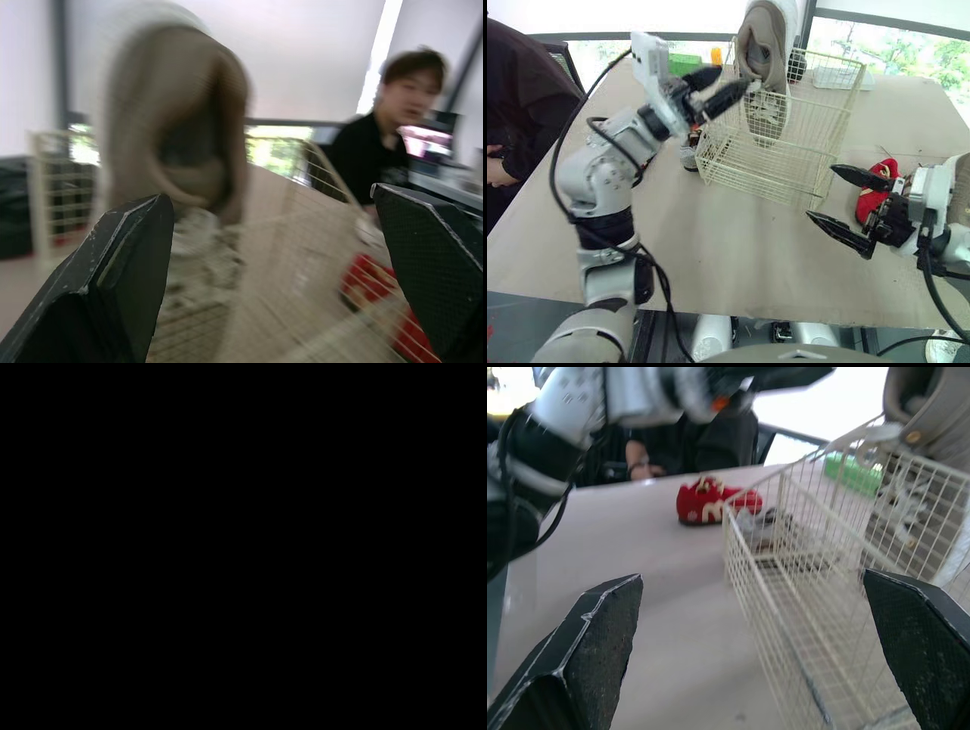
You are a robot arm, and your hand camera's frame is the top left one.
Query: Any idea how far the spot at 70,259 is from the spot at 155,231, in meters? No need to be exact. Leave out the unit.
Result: 0.02
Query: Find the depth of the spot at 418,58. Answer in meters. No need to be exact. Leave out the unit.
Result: 0.88
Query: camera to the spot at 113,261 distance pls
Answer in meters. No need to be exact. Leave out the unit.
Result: 0.06
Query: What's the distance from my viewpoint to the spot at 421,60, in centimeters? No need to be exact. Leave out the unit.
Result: 88
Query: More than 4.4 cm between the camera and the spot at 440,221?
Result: yes
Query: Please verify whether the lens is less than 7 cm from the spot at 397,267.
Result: no
